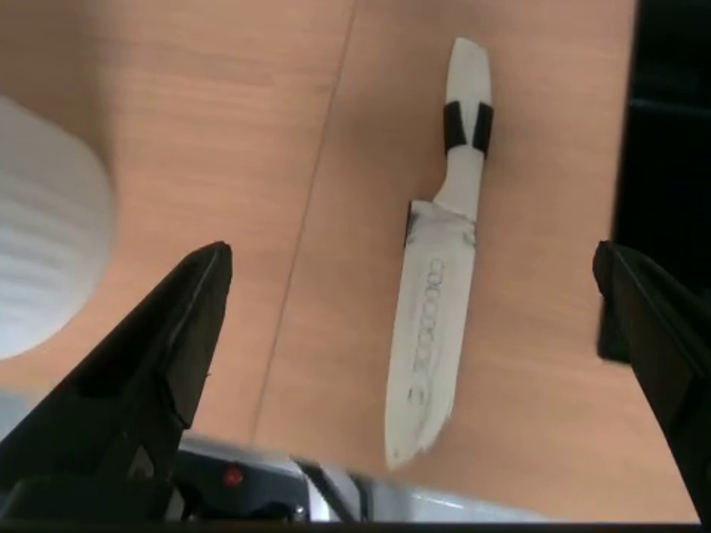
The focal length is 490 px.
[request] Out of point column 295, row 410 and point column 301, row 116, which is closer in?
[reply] Point column 295, row 410
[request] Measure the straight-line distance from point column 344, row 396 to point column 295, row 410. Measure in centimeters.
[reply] Roughly 3.4cm
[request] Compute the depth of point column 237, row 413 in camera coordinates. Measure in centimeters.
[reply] Roughly 32.4cm
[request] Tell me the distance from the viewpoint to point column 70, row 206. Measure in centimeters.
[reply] Roughly 30.4cm
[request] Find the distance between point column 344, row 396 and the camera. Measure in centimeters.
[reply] Roughly 31.9cm
